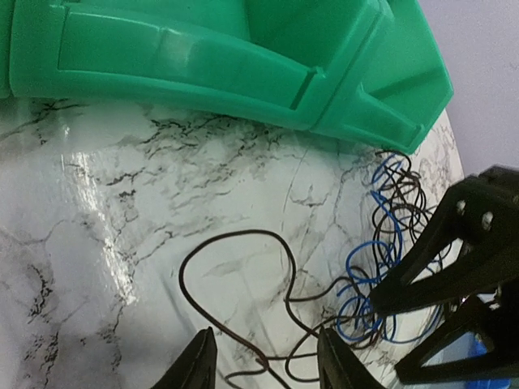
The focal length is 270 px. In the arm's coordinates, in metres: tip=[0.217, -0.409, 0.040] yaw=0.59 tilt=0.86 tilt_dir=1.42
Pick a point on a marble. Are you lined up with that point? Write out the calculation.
Marble: at (114, 188)
Spot straight below the gripper: (227, 324)
Gap right in the picture ≈ -0.050 m
Gap up in the picture ≈ 0.058 m
Picture right, in the arm's axes = (cos(yaw), sin(yaw)) = (cos(0.59), sin(0.59)) = (0.831, 0.556)
Picture up, in the arm's axes = (-sin(yaw), cos(yaw)) = (-0.556, 0.831)
Move = gap right · picture right + gap up · picture up = -0.050 · (0.831, 0.556) + 0.058 · (-0.556, 0.831) = (-0.074, 0.020) m
Goal = tip + move = (0.217, -0.409) + (-0.074, 0.020) = (0.143, -0.389) m
Distance to move = √((-0.074)² + 0.020²) = 0.077 m
Lined up (within 0.02 m)? 0.077 ≥ 0.02, so no
